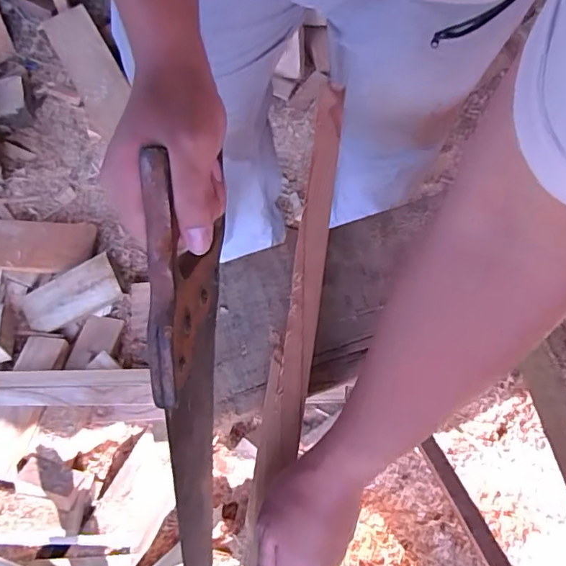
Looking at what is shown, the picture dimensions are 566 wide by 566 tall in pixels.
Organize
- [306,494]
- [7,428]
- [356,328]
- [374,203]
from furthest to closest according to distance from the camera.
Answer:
[7,428], [374,203], [356,328], [306,494]

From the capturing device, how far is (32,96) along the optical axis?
4.414ft

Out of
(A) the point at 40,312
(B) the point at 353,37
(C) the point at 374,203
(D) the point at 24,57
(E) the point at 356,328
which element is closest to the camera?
(E) the point at 356,328

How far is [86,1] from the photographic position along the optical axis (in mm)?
1435

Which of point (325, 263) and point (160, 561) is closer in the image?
point (325, 263)

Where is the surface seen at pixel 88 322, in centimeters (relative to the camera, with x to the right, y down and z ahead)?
(-42.7, 8.7, 112.2)

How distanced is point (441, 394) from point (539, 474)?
73.4 centimetres

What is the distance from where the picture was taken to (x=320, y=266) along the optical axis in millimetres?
527

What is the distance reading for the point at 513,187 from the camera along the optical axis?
0.260m

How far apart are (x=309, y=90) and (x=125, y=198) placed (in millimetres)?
1104

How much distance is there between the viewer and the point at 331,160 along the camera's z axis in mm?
561

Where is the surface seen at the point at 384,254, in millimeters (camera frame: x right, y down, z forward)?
(104, -29, 537)

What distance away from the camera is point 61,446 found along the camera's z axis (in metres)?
0.972

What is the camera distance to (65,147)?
1.295 metres

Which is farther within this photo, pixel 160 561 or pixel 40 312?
pixel 40 312

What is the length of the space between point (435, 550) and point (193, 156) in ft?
2.793

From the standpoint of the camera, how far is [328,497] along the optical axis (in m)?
0.408

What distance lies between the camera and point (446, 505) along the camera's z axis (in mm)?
915

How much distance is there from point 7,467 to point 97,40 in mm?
1022

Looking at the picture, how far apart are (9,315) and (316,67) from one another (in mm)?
946

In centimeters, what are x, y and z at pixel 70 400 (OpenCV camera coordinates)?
(-39.8, 22.0, 95.2)

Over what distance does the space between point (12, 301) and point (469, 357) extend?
110.0cm

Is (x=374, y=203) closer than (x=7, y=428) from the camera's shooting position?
Yes
